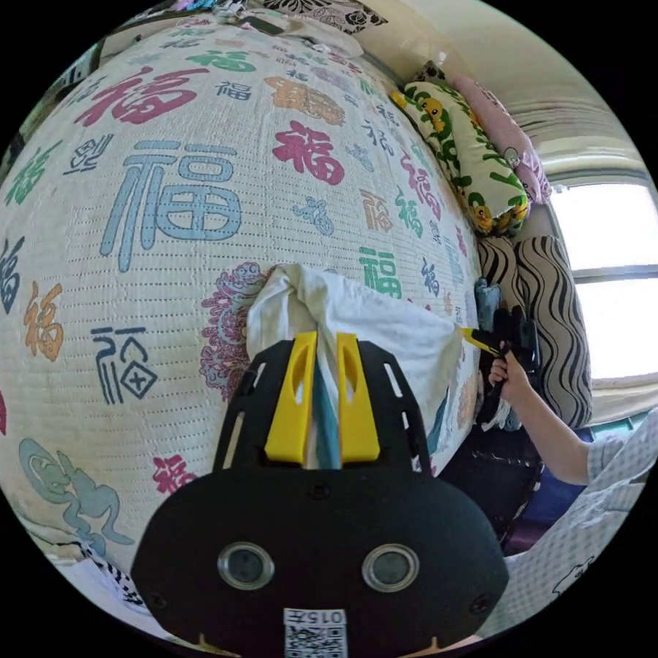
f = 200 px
What depth would a depth sensor at the camera report for the surface at x=343, y=317, in cm? Use a full sentence. From where the picture was taken, the surface at x=343, y=317 is about 22.7 cm away.
Could you tell me how far apart the surface at x=343, y=317 and the surface at x=418, y=156 really are, in cm? Use a full sentence. The surface at x=343, y=317 and the surface at x=418, y=156 are 69.2 cm apart.
For this image, is the surface at x=481, y=177 less than 20 cm away from the camera? Write 1 for yes and 0 for no. 0
Compute the depth of the surface at x=358, y=323 in camera coordinates. (in cm) Use a full sentence. As far as I can tell, the surface at x=358, y=323 is 24.2 cm from the camera.
What distance is the surface at x=206, y=166 from the camera at, in cm? Use a full sentence. The camera is separated from the surface at x=206, y=166 by 15.5 cm.
Out of the surface at x=418, y=156 and the surface at x=389, y=193, which is closer in? Use a full sentence. Between the surface at x=418, y=156 and the surface at x=389, y=193, the one that comes first in depth is the surface at x=389, y=193.
